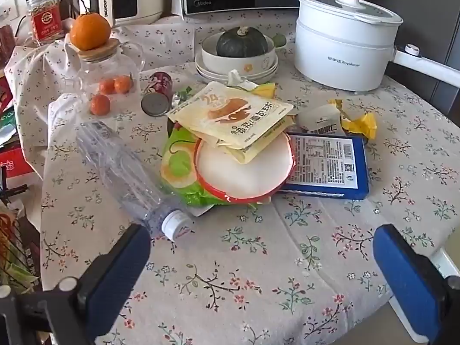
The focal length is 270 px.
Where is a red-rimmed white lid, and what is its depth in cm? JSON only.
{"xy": [230, 181], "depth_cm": 28.7}
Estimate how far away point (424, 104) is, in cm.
53.8
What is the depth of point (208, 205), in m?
0.307
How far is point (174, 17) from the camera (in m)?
0.598
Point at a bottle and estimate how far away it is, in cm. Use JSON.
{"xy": [148, 203], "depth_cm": 25.3}
